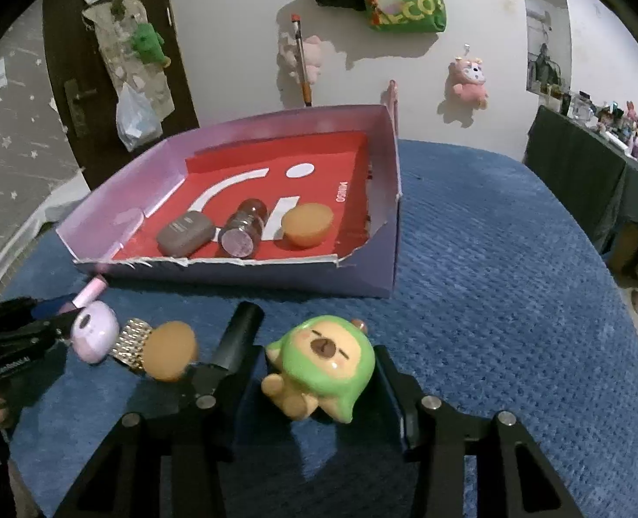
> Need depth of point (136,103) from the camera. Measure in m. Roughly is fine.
About 0.75m.
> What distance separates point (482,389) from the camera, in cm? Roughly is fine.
About 10cm.
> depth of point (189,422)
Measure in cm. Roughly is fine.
About 6cm.
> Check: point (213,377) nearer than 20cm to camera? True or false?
True.
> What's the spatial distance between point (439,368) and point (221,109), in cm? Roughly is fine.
About 155cm.
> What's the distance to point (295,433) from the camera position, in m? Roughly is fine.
About 0.10m.
